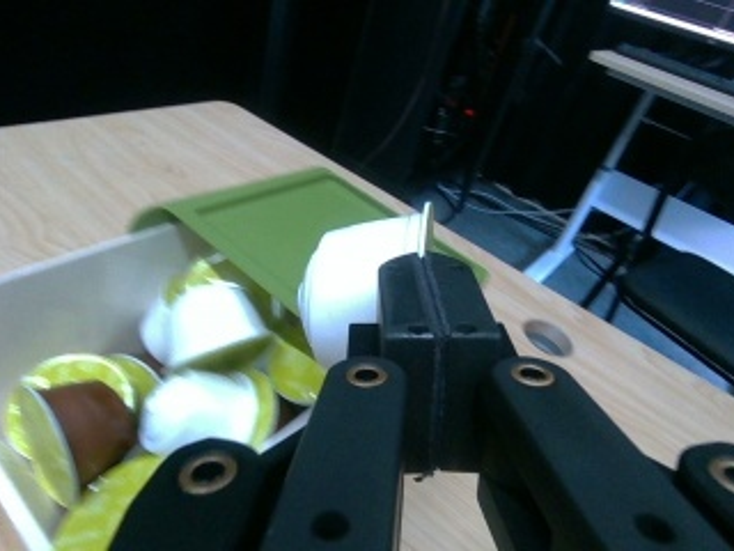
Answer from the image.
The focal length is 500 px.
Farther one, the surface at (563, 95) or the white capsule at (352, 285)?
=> surface at (563, 95)
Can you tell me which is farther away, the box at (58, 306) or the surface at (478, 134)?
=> surface at (478, 134)
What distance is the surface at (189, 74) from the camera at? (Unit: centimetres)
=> 119.9
